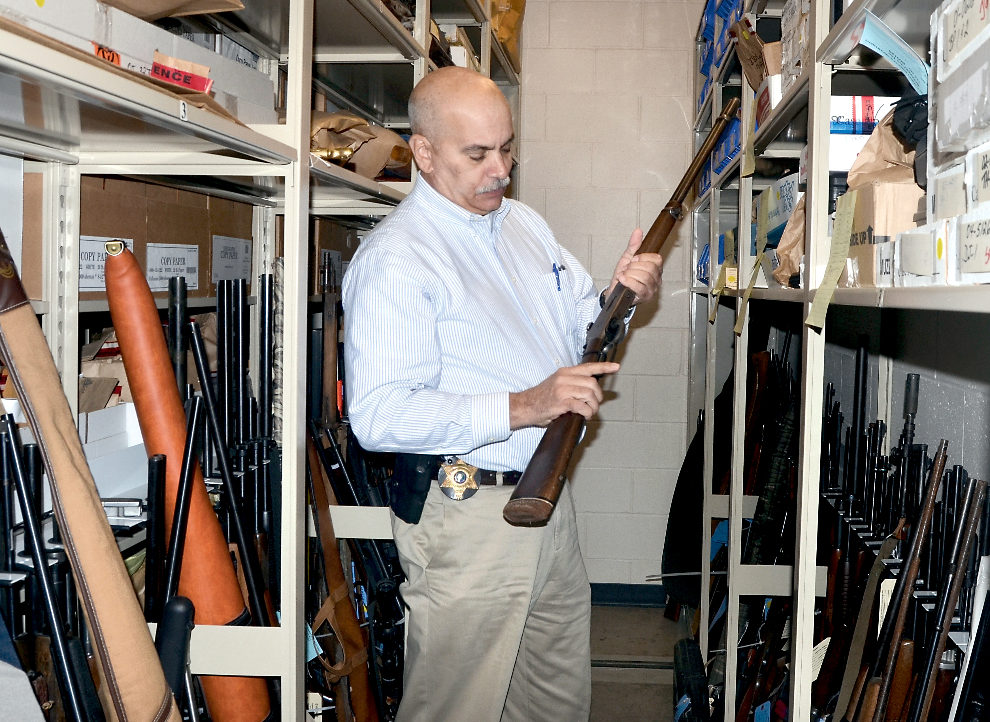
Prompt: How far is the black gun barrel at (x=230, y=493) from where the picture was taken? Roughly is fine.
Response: About 7 ft.

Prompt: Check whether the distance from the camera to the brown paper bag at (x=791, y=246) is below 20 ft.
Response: Yes.

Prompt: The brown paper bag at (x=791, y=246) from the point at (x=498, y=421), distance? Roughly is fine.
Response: About 2 ft.

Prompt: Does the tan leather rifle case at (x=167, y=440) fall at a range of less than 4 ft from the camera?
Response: No.

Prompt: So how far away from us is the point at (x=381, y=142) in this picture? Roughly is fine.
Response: About 9 ft.

